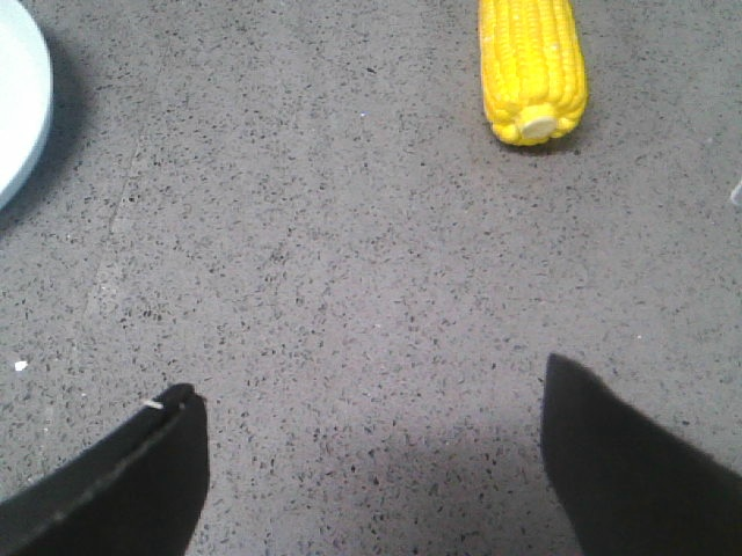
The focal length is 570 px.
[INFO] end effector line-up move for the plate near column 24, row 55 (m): 0.202 to the left; 0.068 up
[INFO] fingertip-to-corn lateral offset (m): 0.076 to the right
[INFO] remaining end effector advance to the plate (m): 0.253
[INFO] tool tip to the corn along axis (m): 0.189
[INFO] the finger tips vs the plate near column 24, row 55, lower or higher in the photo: lower
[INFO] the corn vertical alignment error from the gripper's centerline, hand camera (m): 0.055 up
